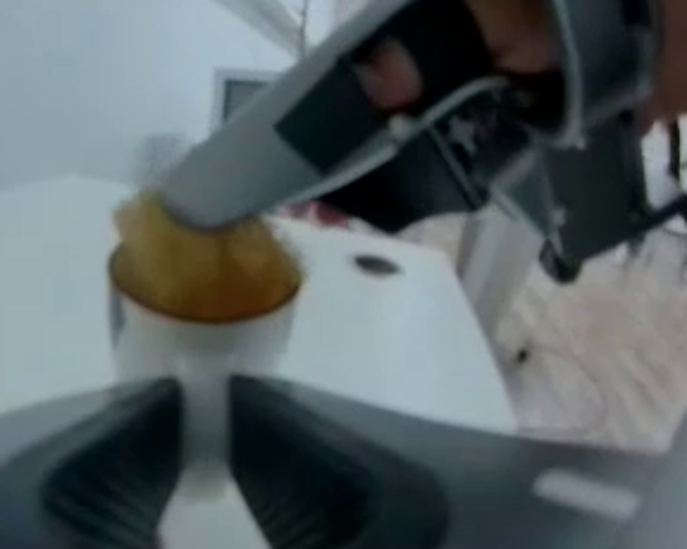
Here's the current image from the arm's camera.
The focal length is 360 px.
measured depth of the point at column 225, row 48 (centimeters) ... 142
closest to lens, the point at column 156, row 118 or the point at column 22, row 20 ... point at column 22, row 20
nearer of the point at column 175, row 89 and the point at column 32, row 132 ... point at column 32, row 132
